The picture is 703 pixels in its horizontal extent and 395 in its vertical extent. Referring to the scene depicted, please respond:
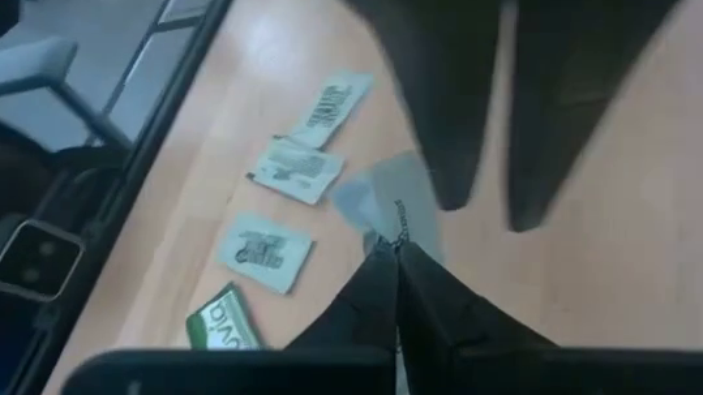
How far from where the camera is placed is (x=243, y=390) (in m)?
0.034

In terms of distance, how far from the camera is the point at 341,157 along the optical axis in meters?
0.255

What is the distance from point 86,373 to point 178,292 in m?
0.244

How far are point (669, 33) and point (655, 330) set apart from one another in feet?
0.487

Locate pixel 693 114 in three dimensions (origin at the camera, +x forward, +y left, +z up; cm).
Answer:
(18.8, -15.2, 3.7)

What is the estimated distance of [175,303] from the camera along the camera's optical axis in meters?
0.255

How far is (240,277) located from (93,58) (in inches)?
112.45

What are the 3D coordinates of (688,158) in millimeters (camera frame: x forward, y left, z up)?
(180, -144, 17)

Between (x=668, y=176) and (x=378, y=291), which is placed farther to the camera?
(x=668, y=176)

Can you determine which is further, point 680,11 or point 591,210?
point 680,11

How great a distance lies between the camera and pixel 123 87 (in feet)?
7.229

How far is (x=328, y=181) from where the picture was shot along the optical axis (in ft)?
0.818

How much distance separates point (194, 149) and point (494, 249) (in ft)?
0.746

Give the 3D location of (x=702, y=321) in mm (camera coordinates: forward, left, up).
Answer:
(153, -128, -45)

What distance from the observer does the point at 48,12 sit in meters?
3.202

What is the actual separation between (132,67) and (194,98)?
228.3 centimetres

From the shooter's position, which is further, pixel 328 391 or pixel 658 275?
pixel 658 275

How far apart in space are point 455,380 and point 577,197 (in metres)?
0.160

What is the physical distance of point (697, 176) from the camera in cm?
17.5

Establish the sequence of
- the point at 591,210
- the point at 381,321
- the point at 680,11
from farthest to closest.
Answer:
the point at 680,11, the point at 591,210, the point at 381,321

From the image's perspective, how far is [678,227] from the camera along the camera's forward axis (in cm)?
17.0

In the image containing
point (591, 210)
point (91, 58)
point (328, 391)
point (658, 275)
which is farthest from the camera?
point (91, 58)

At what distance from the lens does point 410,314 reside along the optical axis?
84mm
